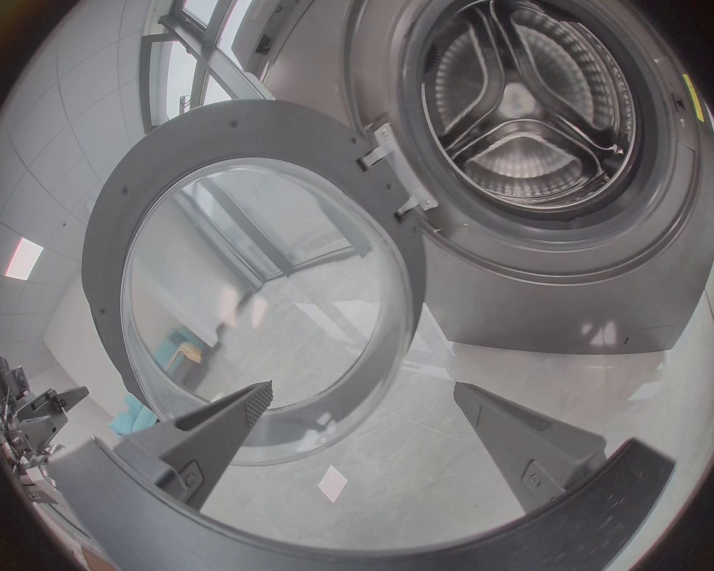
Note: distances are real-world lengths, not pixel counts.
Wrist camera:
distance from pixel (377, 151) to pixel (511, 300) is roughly 12.5 in
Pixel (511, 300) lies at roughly 11.3 in from the camera.
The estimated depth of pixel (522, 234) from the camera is 8.2 in.
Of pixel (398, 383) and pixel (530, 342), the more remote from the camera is pixel (398, 383).
